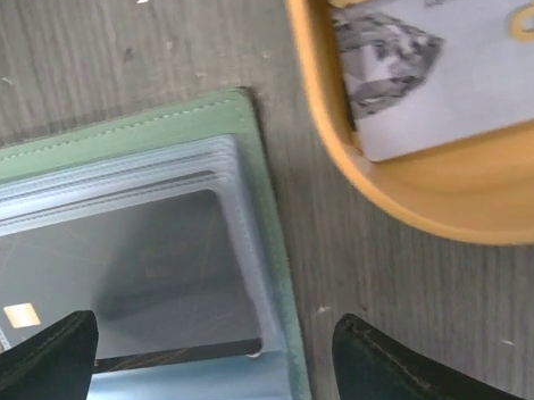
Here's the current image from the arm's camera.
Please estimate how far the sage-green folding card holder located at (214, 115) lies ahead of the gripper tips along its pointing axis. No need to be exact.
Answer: Projected onto the approach axis, the distance from the fingertips to the sage-green folding card holder comes to 0.04 m.
